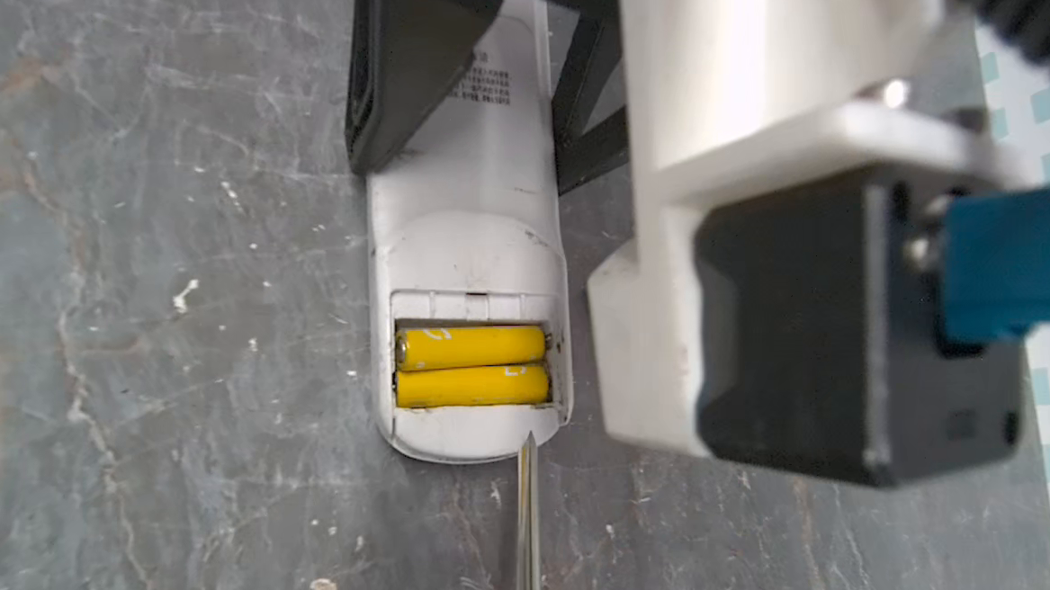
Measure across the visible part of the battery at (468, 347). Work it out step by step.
Real size ~ 4.1 cm
Edge pixels: (397, 350), (545, 344)
Size in pixels = sqrt((545 - 397)**2 + (350 - 344)**2) = 148 px
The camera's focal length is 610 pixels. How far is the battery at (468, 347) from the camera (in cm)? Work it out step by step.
Depth = focal length * real size / size in pixels = 610 * 4.1 / 148 = 16.9 cm
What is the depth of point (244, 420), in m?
0.148
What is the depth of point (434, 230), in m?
0.164
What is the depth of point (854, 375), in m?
0.060
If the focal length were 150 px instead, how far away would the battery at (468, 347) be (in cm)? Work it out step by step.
Depth = focal length * real size / size in pixels = 150 * 4.1 / 148 = 4.2 cm
